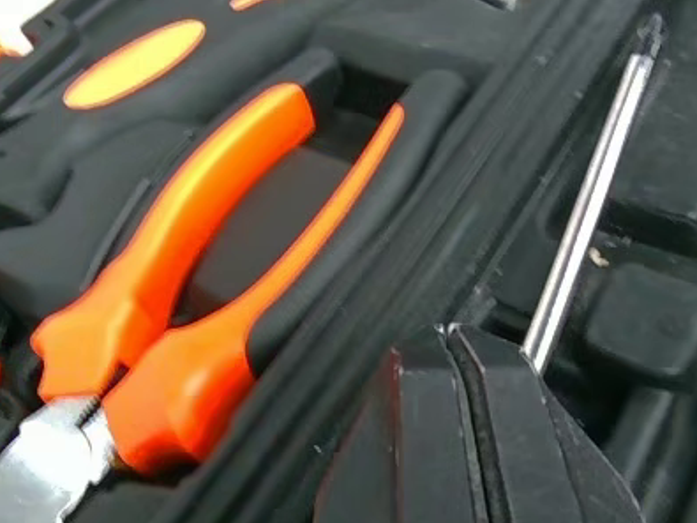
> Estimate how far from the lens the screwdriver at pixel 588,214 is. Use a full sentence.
The screwdriver at pixel 588,214 has a depth from the camera of 0.12 m.
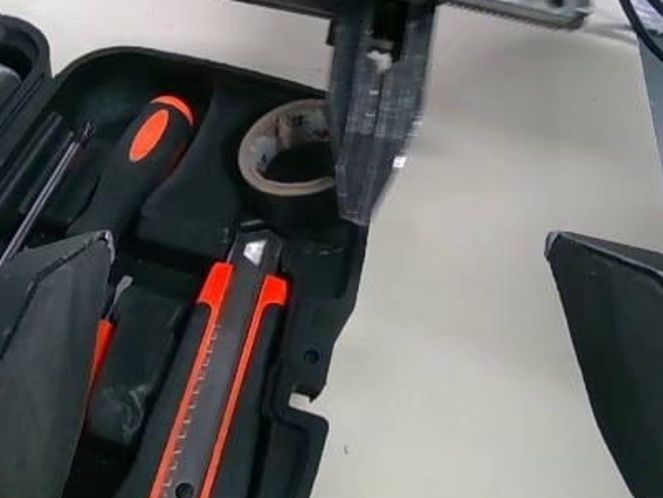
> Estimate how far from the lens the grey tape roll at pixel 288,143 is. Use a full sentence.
The grey tape roll at pixel 288,143 has a depth from the camera of 0.26 m.
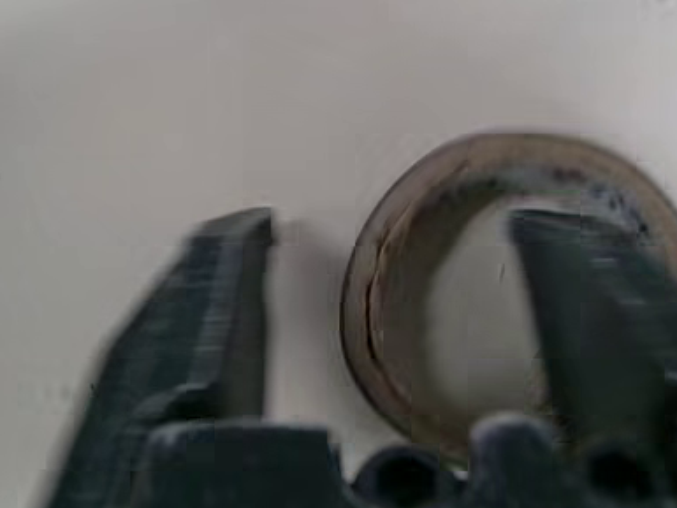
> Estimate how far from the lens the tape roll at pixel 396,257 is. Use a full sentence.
The tape roll at pixel 396,257 has a depth from the camera of 0.11 m.
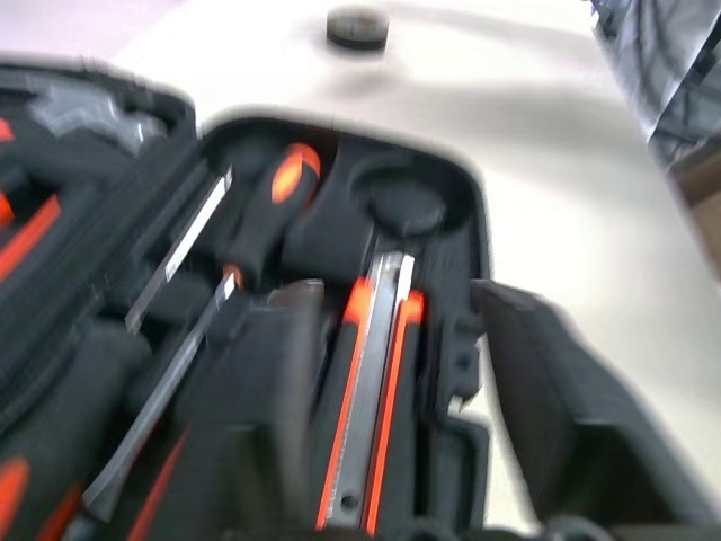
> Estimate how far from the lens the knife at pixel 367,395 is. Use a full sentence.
The knife at pixel 367,395 has a depth from the camera of 0.14 m.
